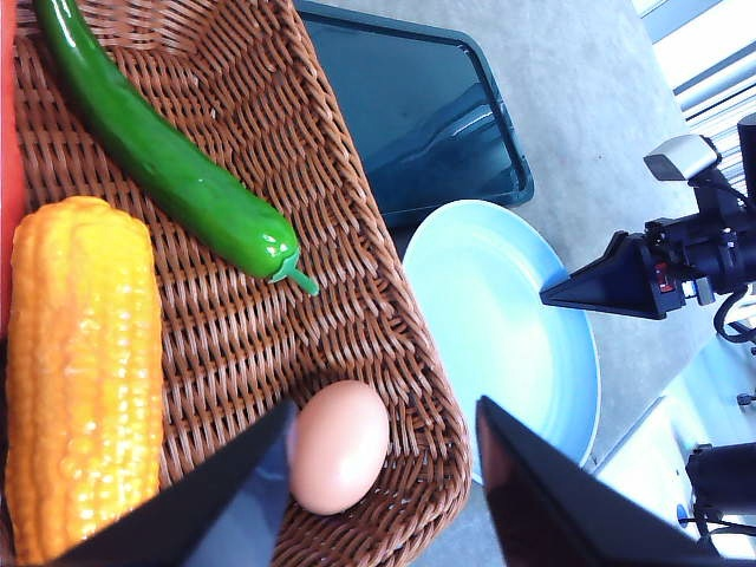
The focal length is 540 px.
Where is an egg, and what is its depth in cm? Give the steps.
Position in the image: (339, 431)
Opposite edges: (339, 382), (339, 512)
Apparent span = 512 - 382 = 130 px
Real span ≈ 5.5 cm
Distance = focal length × real span / apparent span = 540 × 5.5 / 130 = 22.8 cm
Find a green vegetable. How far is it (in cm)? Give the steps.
Position in the image: (201, 195)
Opposite edges: (138, 182), (185, 137)
Apparent span = √((185 - 138)² + (182 - 137)²) = 65 px
Real span ≈ 2.8 cm
Distance = focal length × real span / apparent span = 540 × 2.8 / 65 = 23.3 cm
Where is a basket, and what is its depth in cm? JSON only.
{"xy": [229, 70], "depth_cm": 28.4}
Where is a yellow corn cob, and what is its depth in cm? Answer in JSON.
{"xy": [85, 377], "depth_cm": 16.8}
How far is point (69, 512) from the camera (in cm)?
16.0
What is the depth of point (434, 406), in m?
0.258
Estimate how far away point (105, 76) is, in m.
0.225
